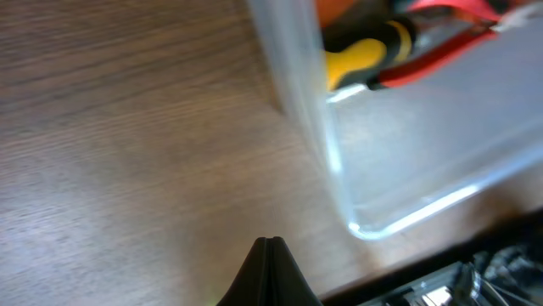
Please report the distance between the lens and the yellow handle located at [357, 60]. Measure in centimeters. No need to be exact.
around 16 cm

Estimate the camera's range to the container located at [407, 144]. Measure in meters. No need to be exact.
around 0.25 m

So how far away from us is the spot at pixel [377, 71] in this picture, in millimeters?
around 174 mm

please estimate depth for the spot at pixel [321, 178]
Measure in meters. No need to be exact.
around 0.24 m

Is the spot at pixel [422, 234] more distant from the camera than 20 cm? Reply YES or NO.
YES

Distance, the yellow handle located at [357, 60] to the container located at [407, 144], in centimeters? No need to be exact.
around 12 cm

